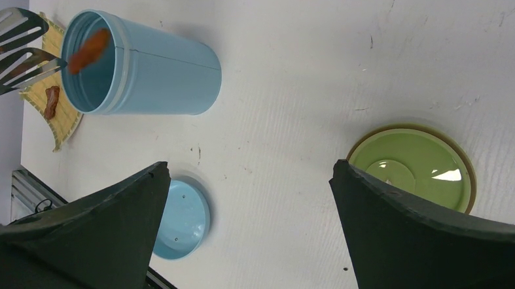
**Question:** After img = np.flipud(img), which side of the green lid located at (405, 153) is the blue lid located at (185, 220) on, left or right?
**Answer:** Left

**Question:** If a flash went off at the camera, which object would its light reach last, the blue lid located at (185, 220) or the green lid located at (405, 153)?
**Answer:** The blue lid

**Question:** Swiping the green lid located at (405, 153) toward the gripper: right or left, from the camera's view?
**Answer:** Left

**Question:** Treating the picture as a map oriented with north at the top, which is further south: the green lid located at (405, 153) or the light-blue cylinder located at (154, 76)?
**Answer:** The green lid

**Question:** Does a rightward nudge carry the light-blue cylinder located at (154, 76) toward the centre or away from the centre of the image?
**Answer:** Toward the centre

**Question:** Suppose the image is mirrored top-to-bottom; is the blue lid located at (185, 220) then positioned lower in it than the green lid located at (405, 153)?
**Answer:** No

